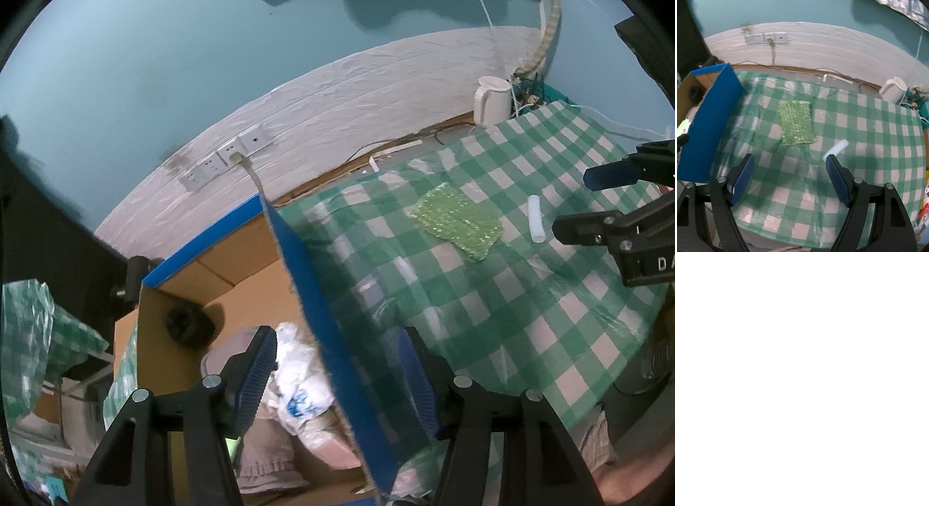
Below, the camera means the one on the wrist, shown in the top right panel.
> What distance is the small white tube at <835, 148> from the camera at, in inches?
10.1 in
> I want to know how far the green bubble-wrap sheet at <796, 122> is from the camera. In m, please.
0.273 m
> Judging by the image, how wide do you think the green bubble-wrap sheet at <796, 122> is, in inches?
3.1 in
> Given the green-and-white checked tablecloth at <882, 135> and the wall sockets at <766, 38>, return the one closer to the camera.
The green-and-white checked tablecloth
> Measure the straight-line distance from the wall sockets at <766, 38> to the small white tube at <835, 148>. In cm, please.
83.2 cm
